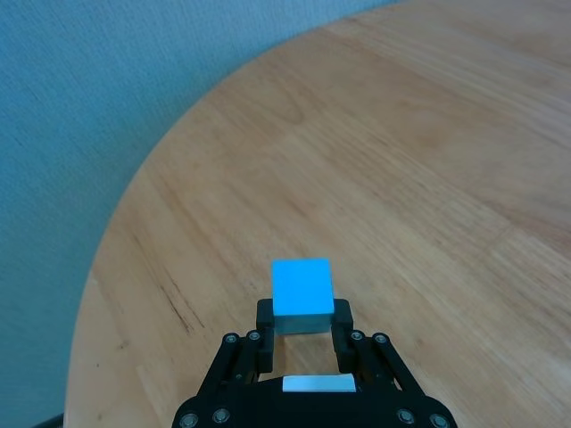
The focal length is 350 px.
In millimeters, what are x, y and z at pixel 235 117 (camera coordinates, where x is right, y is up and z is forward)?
(-41, 89, 310)

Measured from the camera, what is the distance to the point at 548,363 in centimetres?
16.9

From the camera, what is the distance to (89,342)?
0.21 meters

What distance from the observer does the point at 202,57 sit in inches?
13.89

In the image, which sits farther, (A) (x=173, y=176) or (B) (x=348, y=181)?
(A) (x=173, y=176)

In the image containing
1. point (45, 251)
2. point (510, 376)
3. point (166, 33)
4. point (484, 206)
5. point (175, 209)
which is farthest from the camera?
point (45, 251)

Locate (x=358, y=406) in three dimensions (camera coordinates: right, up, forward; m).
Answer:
(0.021, -0.053, 0.097)

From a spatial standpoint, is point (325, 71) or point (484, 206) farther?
point (325, 71)

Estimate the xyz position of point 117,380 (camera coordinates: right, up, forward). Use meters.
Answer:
(-0.092, -0.092, 0.195)

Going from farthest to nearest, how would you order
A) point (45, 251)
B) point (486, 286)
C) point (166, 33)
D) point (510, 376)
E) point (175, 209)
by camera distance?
point (45, 251) > point (166, 33) > point (175, 209) > point (486, 286) > point (510, 376)

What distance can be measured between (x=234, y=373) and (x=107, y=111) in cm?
32.6

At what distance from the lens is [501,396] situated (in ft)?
0.54

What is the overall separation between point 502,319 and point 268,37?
32.9cm

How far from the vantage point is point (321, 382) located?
0.11 m

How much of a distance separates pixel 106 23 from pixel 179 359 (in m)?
0.28

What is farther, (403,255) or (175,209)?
(175,209)

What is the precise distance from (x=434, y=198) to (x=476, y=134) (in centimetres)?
7.0

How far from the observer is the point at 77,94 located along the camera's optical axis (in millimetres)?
333

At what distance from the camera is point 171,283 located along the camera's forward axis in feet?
0.74

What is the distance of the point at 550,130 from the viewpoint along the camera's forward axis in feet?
0.81

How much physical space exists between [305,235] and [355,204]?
0.135ft

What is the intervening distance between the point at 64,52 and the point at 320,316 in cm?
31.5

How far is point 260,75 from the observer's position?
34.0 cm
